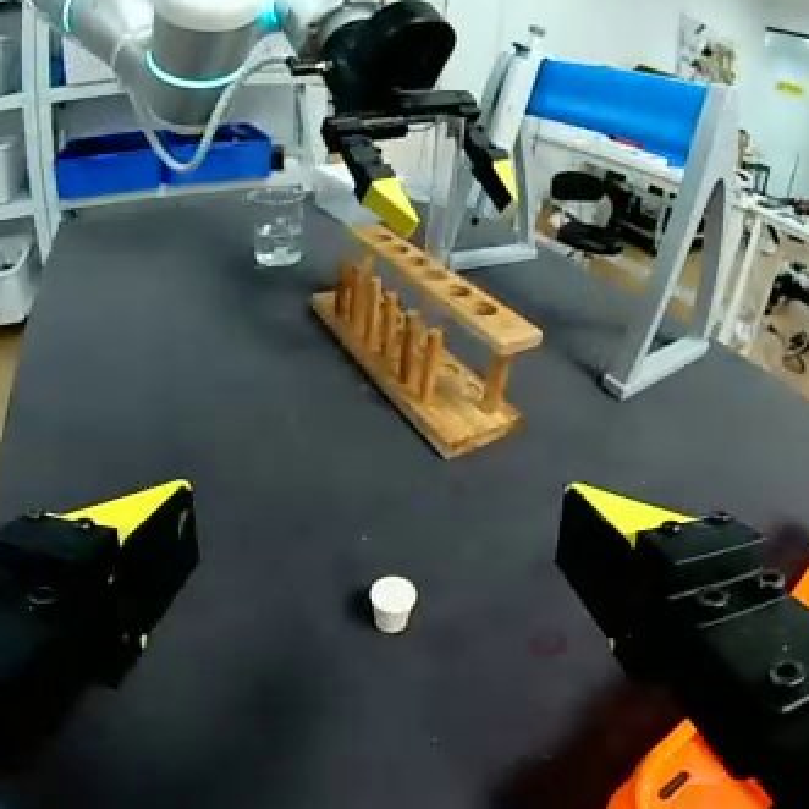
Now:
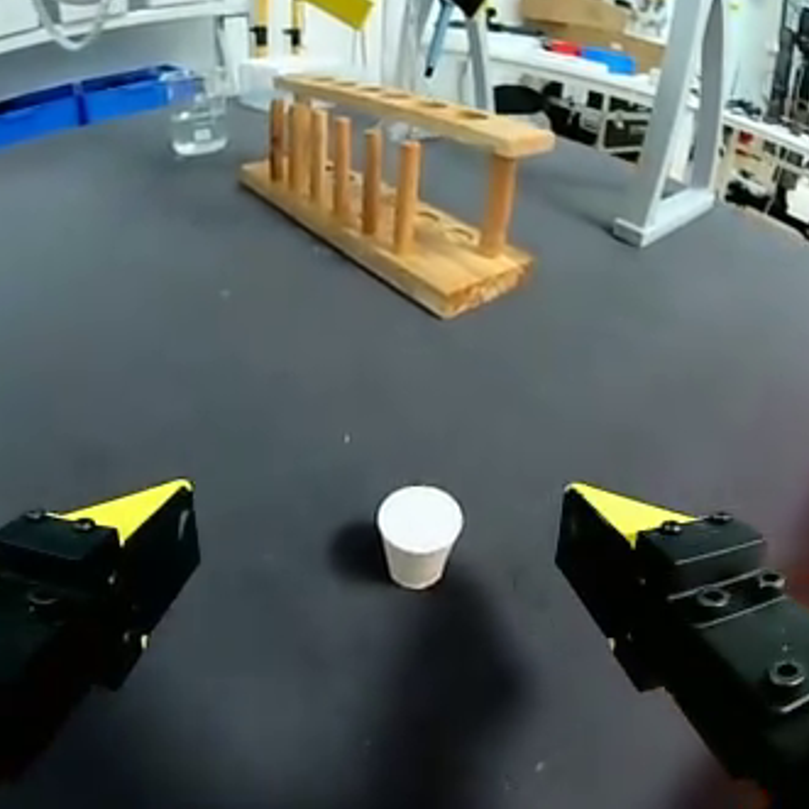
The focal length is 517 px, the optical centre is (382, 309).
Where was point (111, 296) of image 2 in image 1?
[206, 407]
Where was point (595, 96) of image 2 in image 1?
[655, 188]
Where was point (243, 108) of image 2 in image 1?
[317, 212]
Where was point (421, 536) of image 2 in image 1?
[390, 606]
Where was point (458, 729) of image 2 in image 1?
[393, 714]
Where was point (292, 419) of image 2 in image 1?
[330, 522]
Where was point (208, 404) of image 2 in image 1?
[276, 504]
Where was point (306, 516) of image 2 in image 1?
[331, 585]
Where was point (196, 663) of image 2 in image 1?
[255, 659]
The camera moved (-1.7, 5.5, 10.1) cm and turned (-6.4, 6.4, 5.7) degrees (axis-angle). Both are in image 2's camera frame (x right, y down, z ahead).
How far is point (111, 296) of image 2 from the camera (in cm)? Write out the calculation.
Same point in image 1: (206, 407)
Lens distortion: too large to triangulate
Depth ≈ 25.6 cm
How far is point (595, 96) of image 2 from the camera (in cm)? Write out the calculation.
Same point in image 1: (655, 188)
Lens distortion: too large to triangulate
Depth ≈ 316.2 cm
